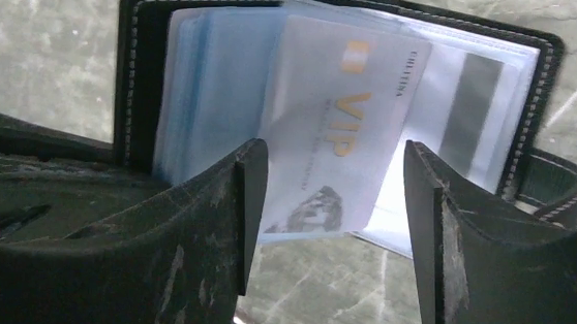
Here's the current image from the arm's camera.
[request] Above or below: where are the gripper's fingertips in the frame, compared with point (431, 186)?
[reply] Above
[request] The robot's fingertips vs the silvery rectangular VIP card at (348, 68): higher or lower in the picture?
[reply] Lower
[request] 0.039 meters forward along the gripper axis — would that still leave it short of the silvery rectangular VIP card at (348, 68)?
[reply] No
